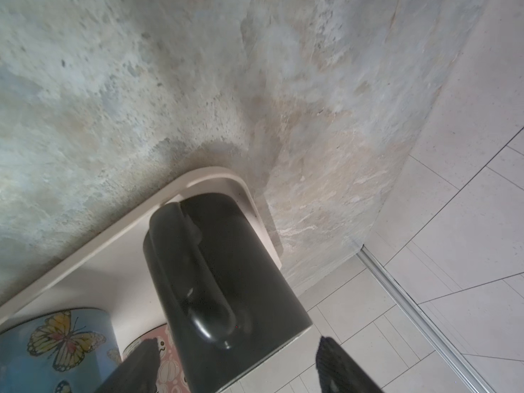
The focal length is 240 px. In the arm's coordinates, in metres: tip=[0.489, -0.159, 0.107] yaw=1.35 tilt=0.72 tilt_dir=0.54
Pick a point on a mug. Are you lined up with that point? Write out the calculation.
Mug: at (37, 370)
Going straight down, the gripper lands at: (224, 327)
Gap right in the image ≈ -0.106 m
Gap up in the image ≈ -0.066 m
Image right, in the arm's axes = (cos(yaw), sin(yaw)) = (cos(1.35), sin(1.35)) = (0.219, 0.976)
Image up, in the arm's axes = (-sin(yaw), cos(yaw)) = (-0.976, 0.219)
Move = gap right × image right + gap up × image up = -0.106 × (0.219, 0.976) + (-0.066) × (-0.976, 0.219) = (0.041, -0.118) m
Goal = tip + move = (0.489, -0.159) + (0.041, -0.118) = (0.530, -0.277) m
Length of the move = √(0.041² + (-0.118)²) = 0.125 m
Lined up (within 0.02 m)? 0.125 ≥ 0.02, so no
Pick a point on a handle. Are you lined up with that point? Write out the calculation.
Handle: at (184, 259)
Going straight down, the gripper lands at: (224, 327)
Gap right in the image ≈ -0.003 m
Gap up in the image ≈ 0.019 m
Image right, in the arm's axes = (cos(yaw), sin(yaw)) = (cos(1.35), sin(1.35)) = (0.219, 0.976)
Image up, in the arm's axes = (-sin(yaw), cos(yaw)) = (-0.976, 0.219)
Move = gap right × image right + gap up × image up = -0.003 × (0.219, 0.976) + 0.019 × (-0.976, 0.219) = (-0.019, 0.001) m
Goal = tip + move = (0.489, -0.159) + (-0.019, 0.001) = (0.470, -0.158) m
Length of the move = √((-0.019)² + 0.001²) = 0.019 m
Lined up (within 0.02 m)? 0.019 < 0.02, so yes
